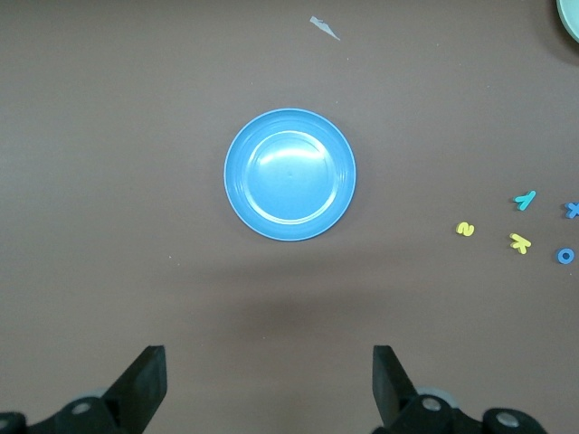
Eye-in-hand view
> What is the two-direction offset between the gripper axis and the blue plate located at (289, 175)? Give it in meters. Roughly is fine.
0.01 meters to the right, 0.10 meters up
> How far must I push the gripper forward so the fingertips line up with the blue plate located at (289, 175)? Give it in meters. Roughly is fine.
0.39 meters
